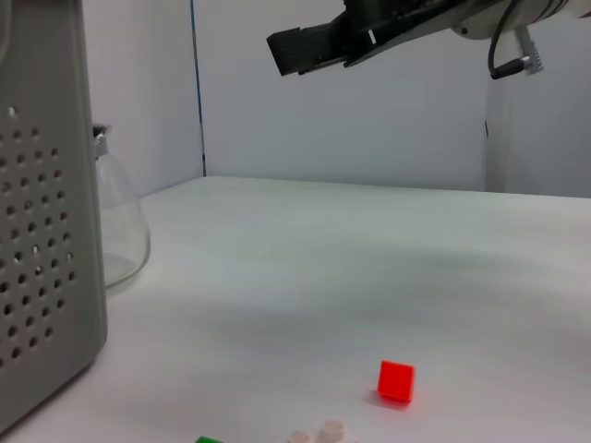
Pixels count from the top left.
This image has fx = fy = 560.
The point at (57, 26) is how far from the camera? Roughly is fine. -> About 25 cm
What is the depth value of the bin wall seen at (46, 231)? Roughly is fine. -> About 26 cm
Now determine: the point at (506, 348) or the point at (240, 192), which is farther from the camera? -> The point at (240, 192)
Give the depth of the point at (119, 281) relative to the camera. Roughly is fine. -> About 43 cm
